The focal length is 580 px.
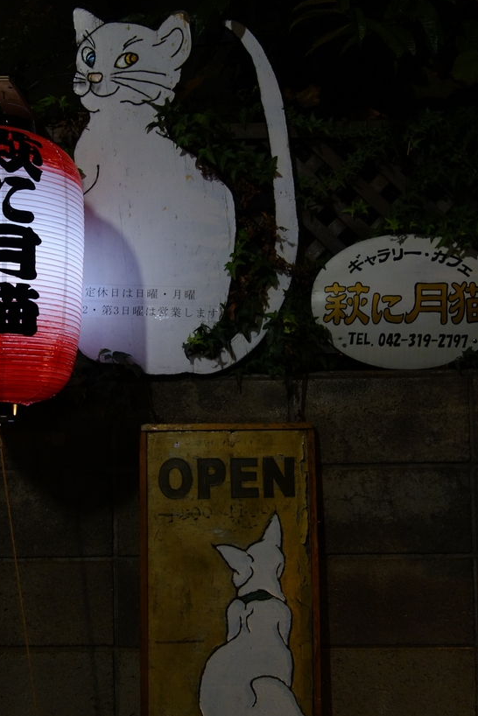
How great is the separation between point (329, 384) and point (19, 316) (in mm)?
2161

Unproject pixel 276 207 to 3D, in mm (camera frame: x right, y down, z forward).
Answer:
(271, -1106, 4303)

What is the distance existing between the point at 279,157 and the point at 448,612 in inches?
135

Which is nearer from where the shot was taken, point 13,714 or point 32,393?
point 32,393

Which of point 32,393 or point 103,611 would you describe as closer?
point 32,393

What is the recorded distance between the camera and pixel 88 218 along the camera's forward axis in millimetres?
4220

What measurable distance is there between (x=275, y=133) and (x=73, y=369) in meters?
2.28

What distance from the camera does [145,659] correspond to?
150 inches

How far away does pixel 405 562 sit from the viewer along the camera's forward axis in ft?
13.4

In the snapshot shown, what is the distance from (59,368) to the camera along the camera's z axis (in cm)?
338

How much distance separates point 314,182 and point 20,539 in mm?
3361

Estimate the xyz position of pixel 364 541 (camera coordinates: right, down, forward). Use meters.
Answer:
(0.87, 1.28, 4.10)

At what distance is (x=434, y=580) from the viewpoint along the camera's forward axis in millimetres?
4087

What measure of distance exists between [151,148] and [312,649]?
3687 millimetres

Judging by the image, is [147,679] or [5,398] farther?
[147,679]

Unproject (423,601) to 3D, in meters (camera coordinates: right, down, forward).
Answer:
(1.27, 1.68, 4.06)

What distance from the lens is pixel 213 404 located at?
4.17m

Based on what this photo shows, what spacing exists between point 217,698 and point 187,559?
35.7 inches

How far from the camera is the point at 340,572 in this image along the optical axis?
13.4 feet

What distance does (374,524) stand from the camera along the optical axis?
412 cm

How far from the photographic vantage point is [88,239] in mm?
4200
